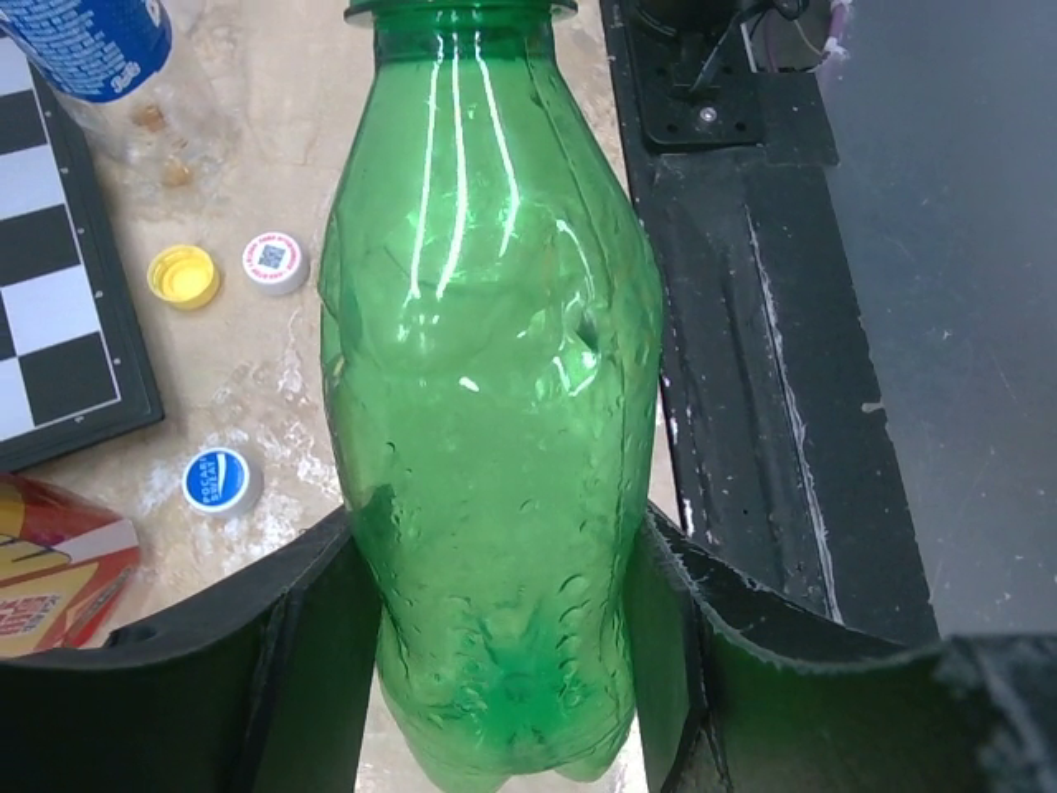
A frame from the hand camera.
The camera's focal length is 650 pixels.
Edge to edge, how wide is the white cap seen at (273, 260)? A rough figure will do. Don't use digits.
=> Thirty-two millimetres
Can you tell how far the green bottle is from the camera? A rough figure will do. Don't use digits.
=> Eighty-four millimetres
How wide is the blue label seen at (215, 474), for grasping purposes? A rough figure will do. Don't use digits.
=> Twenty-five millimetres
How far away from the viewer does the blue label seen at (215, 474) sit? A rough figure will do. Don't use digits.
=> Two hundred eighty millimetres
